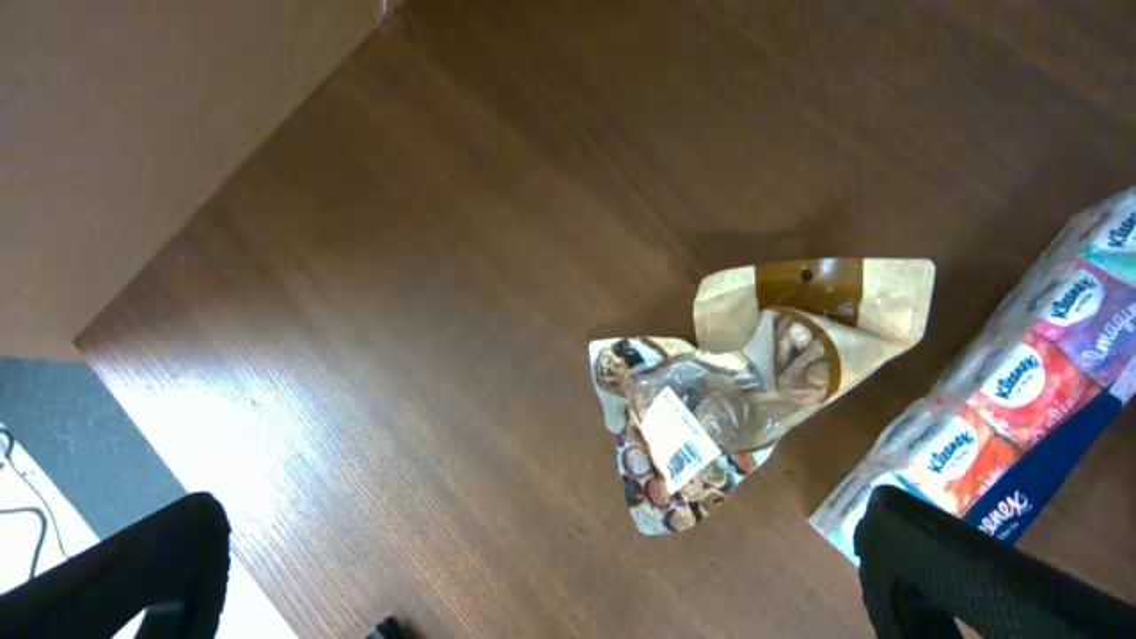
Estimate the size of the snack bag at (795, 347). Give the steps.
Real size ≈ 20.6 cm
Edges: (616, 448), (933, 270)
Size in the image = √((933 − 616)² + (448 − 270)²) = 364 px
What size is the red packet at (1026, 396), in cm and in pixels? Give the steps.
Real size ≈ 5.5 cm
Edges: (995, 428), (1065, 358)
Size in the image = √((1065 − 995)² + (428 − 358)²) = 99 px
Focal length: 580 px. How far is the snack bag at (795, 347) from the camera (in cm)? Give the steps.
Depth = focal length × real size ÷ size in the image = 580 × 20.6 ÷ 364 = 32.8 cm
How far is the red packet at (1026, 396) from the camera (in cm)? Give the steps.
Depth = focal length × real size ÷ size in the image = 580 × 5.5 ÷ 99 = 32.2 cm
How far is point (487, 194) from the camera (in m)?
0.449
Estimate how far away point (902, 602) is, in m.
0.085
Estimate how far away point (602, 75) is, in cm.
45.3
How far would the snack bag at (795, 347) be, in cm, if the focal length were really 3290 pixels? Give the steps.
Depth = focal length × real size ÷ size in the image = 3290 × 20.6 ÷ 364 = 186.2 cm
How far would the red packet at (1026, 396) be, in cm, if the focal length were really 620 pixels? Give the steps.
Depth = focal length × real size ÷ size in the image = 620 × 5.5 ÷ 99 = 34.4 cm
